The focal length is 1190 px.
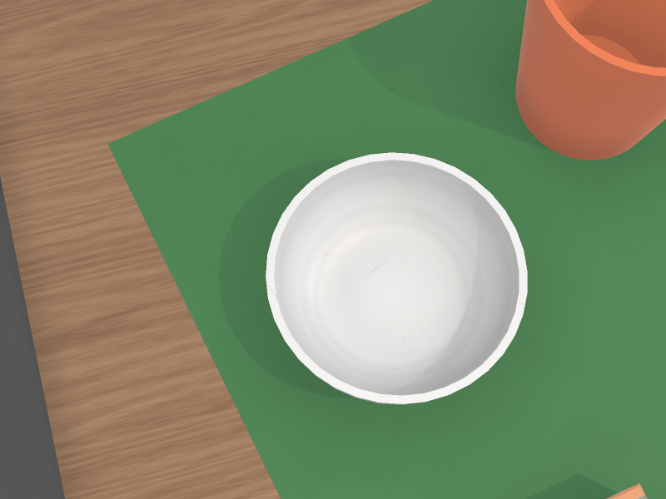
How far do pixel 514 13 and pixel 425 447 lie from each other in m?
0.187

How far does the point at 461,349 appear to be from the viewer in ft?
1.461

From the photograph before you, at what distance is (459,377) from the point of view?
429mm

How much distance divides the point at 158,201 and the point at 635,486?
20.9 cm

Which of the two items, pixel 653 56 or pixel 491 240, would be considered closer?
pixel 491 240

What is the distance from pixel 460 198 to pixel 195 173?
10.6 cm

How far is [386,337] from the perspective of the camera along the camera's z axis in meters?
0.452

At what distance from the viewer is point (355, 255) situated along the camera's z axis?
462 millimetres

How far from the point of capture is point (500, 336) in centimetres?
43.2

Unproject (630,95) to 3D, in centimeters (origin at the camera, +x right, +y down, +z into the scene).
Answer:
(10.0, -5.2, 40.2)

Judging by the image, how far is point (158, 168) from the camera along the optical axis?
18.69 inches

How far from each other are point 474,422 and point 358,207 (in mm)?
93

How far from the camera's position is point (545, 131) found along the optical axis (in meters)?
0.470

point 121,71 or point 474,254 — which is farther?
point 121,71

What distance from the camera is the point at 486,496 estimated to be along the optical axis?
1.442ft

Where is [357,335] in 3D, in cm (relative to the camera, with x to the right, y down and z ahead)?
(0.9, 3.3, 45.2)

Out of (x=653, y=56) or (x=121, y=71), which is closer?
(x=653, y=56)
